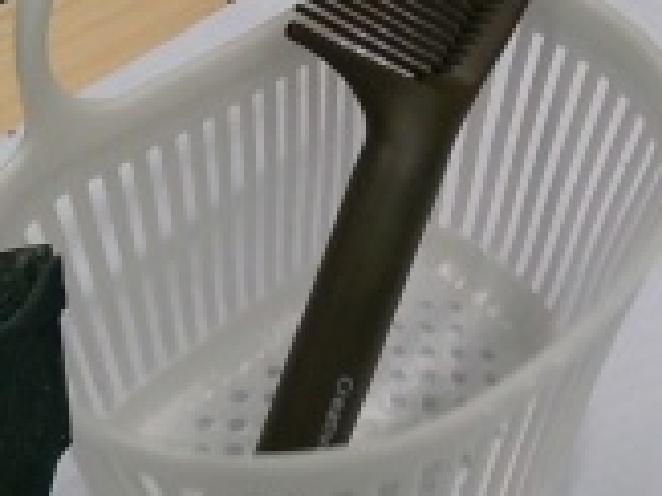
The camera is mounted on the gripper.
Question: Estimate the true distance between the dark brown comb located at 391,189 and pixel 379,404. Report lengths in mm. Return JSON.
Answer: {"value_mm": 74}

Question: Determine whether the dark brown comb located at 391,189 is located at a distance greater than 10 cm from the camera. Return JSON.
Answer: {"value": true}

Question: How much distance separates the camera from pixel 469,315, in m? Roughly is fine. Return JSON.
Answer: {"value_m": 0.25}

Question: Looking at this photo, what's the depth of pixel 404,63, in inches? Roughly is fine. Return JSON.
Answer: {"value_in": 7}

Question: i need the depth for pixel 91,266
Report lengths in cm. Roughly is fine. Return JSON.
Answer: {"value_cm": 18}

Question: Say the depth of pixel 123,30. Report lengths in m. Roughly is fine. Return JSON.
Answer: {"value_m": 0.38}

